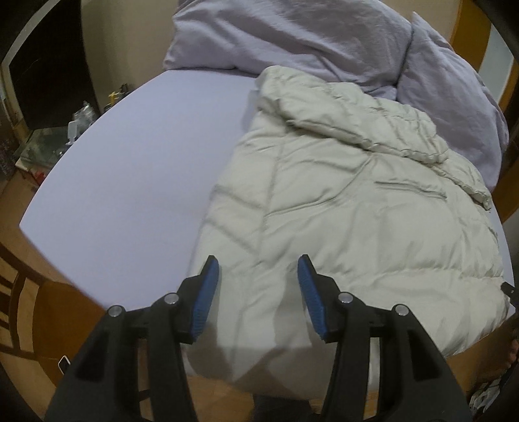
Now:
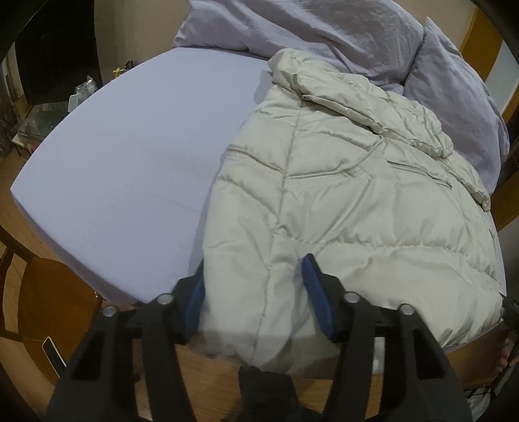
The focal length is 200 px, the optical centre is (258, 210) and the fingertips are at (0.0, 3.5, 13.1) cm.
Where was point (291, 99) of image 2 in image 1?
[275, 126]
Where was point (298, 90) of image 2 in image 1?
[281, 115]
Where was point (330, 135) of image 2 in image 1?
[314, 163]
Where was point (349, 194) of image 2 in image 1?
[332, 225]
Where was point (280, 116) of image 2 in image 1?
[263, 147]
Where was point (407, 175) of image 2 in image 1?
[396, 194]
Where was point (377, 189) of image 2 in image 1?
[362, 216]
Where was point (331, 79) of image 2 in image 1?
[315, 98]
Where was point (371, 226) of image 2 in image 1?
[355, 254]
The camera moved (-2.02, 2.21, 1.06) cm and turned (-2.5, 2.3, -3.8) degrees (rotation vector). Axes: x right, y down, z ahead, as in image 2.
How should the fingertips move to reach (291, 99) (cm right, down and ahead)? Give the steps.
Same point in image 1: (275, 126)
Lens distortion: too large to triangulate
Estimated depth ~ 20.5 cm
Right of the camera ~ 3.8 cm
Down from the camera ~ -12.9 cm
Offset = (right, down, depth) - fingertips = (3.8, -12.9, 20.5) - (0.0, 3.5, 13.1) = (3.8, -16.4, 7.4) cm
Between the fingers? no
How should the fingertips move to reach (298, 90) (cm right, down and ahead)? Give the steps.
Same point in image 1: (281, 115)
Lens distortion: too large to triangulate
Estimated depth ~ 20.2 cm
Right of the camera ~ 4.7 cm
Down from the camera ~ -14.2 cm
Offset = (right, down, depth) - fingertips = (4.7, -14.2, 20.2) - (0.0, 3.5, 13.1) = (4.7, -17.7, 7.1) cm
Between the fingers? no
